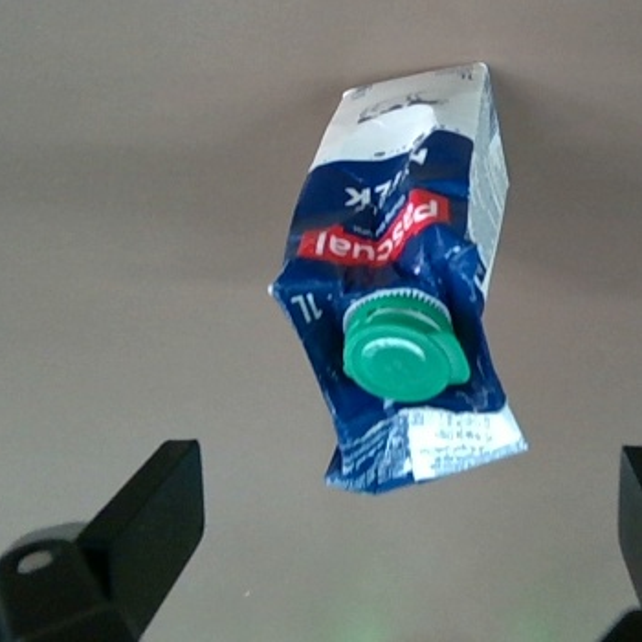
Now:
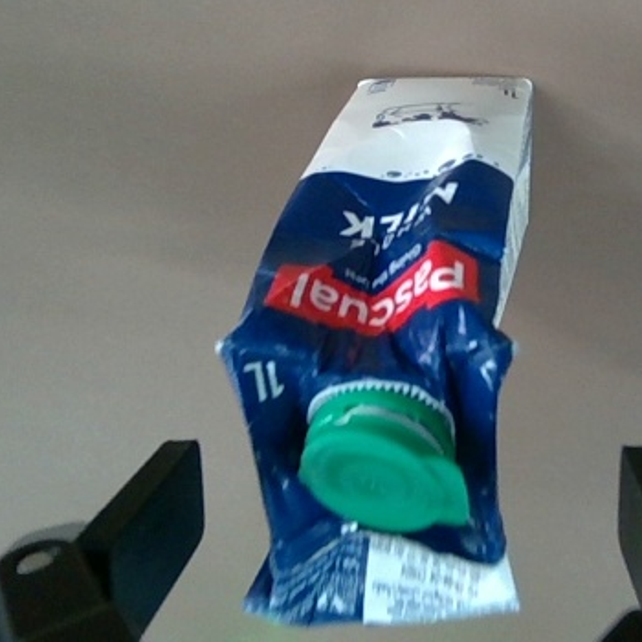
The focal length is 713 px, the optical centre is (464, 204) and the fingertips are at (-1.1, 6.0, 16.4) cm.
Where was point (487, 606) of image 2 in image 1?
[502, 448]
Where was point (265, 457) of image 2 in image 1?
[319, 362]
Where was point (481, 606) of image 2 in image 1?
[497, 449]
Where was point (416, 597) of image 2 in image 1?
[449, 452]
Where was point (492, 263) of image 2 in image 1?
[461, 199]
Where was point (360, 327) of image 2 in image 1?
[370, 263]
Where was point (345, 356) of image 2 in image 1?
[362, 281]
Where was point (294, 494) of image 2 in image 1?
[344, 386]
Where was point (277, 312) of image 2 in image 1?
[308, 259]
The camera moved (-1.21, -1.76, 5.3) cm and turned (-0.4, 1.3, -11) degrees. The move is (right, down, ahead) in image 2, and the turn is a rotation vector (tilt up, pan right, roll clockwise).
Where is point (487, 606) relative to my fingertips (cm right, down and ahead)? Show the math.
Same point in image 1: (502, 448)
Lens distortion: small
Corrected for the turn = (502, 448) rotated by (0.4, -1.3, 11) degrees = (439, 444)
Parallax in y = 444 − 606 = -162 px
Pixels from centre = 444 − 204 = 240 px
Depth = (focal length × move down − pixels from centre × move ahead) ÷ parallax = (713 × (-1.76) − 240 × 5.3) ÷ (-162) = (-1254.88 − 1272) ÷ (-162) = -2526.88 ÷ (-162) = 15.6 cm
Right of the camera = (x − centre x) × depth ÷ focal length = (487 − 464) × 15.6 ÷ 713 = 0.5 cm
Down from the camera = (y − centre y) × depth ÷ focal length = (606 − 204) × 15.6 ÷ 713 = 8.8 cm
Offset = (right, down, depth) − fingertips = (0.5, 8.8, 15.6) − (-1.1, 6.0, 16.4) = (1.6, 2.8, -0.8) cm
Between the fingers? no
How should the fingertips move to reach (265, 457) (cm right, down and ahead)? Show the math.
Same point in image 1: (319, 362)
Lens distortion: small
Corrected for the turn = (319, 362) rotated by (0.4, -1.3, 11) degrees = (275, 325)
Parallax in y = 325 − 457 = -132 px
Pixels from centre = 325 − 204 = 121 px
Depth = (focal length × move down − pixels from centre × move ahead) ÷ parallax = (713 × (-1.76) − 121 × 5.3) ÷ (-132) = (-1254.88 − 641.3) ÷ (-132) = -1896.18 ÷ (-132) = 14.4 cm
Right of the camera = (x − centre x) × depth ÷ focal length = (265 − 464) × 14.4 ÷ 713 = -4.0 cm
Down from the camera = (y − centre y) × depth ÷ focal length = (457 − 204) × 14.4 ÷ 713 = 5.1 cm
Offset = (right, down, depth) − fingertips = (-4.0, 5.1, 14.4) − (-1.1, 6.0, 16.4) = (-2.9, -0.9, -2.0) cm
Between the fingers? maybe
